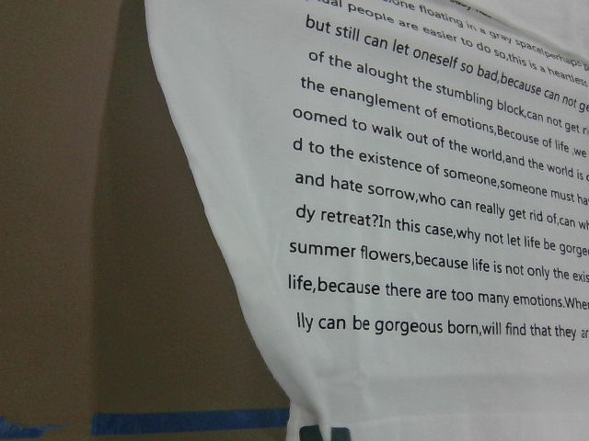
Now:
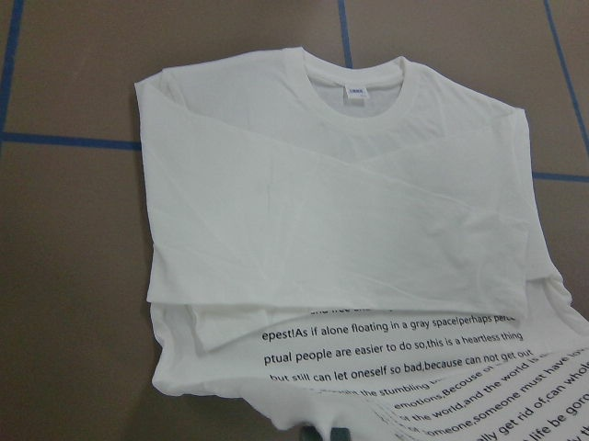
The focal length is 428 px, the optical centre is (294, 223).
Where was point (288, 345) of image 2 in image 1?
[341, 133]
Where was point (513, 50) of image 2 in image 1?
out of view
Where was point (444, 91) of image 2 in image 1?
out of view
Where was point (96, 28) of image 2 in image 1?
out of view
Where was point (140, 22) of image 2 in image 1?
out of view
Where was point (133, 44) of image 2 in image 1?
out of view
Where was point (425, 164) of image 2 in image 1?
out of view
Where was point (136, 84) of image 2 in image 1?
out of view
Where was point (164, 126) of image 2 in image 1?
out of view
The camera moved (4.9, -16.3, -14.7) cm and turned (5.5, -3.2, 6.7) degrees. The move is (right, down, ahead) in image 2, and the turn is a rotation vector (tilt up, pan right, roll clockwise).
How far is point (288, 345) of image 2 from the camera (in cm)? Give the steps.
Match in image 1: (341, 133)
Lens distortion: small
Without the rotation = (341, 133) rotated by (-5.5, 3.2, -6.7) degrees = (356, 168)
Shift in y = 168 - 345 = -177 px
Pixels from centre = 168 - 223 = -55 px
Depth = (focal length * move down - pixels from centre * move ahead) / shift = (428 * (-16.3) - (-55) * (-14.7)) / (-177) = (-6976.4 - 808.5) / (-177) = -7784.9 / (-177) = 44.0 cm
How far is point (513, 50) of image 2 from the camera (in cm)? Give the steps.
Match in image 1: out of view, so can't triangulate
Depth by eye: about 69.1 cm
